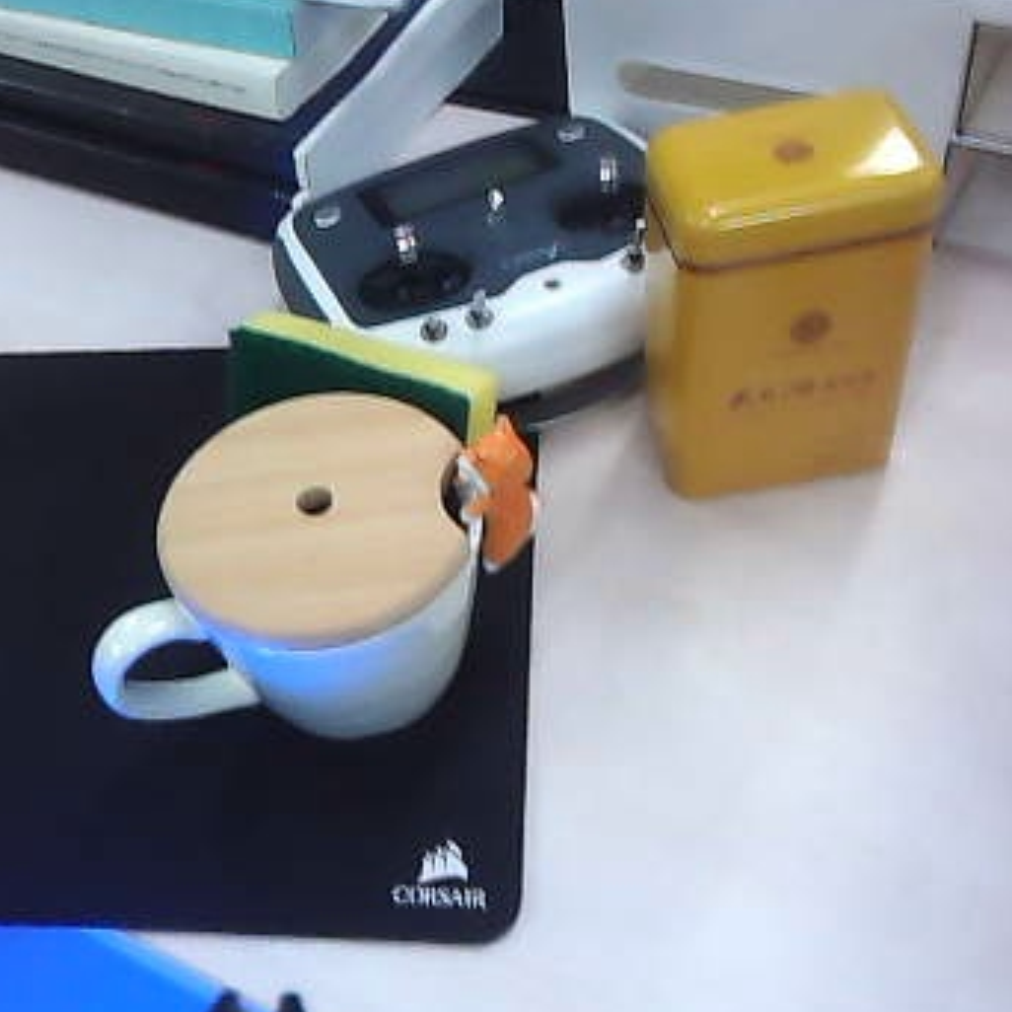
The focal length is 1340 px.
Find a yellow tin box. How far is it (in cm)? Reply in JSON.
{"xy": [785, 291], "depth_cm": 44.2}
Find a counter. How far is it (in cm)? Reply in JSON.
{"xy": [838, 664], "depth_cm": 46.2}
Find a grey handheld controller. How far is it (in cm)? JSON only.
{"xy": [483, 255], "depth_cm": 54.3}
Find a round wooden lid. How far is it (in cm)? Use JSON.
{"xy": [312, 516], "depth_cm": 42.7}
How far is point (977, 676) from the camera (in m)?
0.45
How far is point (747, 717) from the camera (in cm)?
45.4
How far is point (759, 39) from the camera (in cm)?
56.6
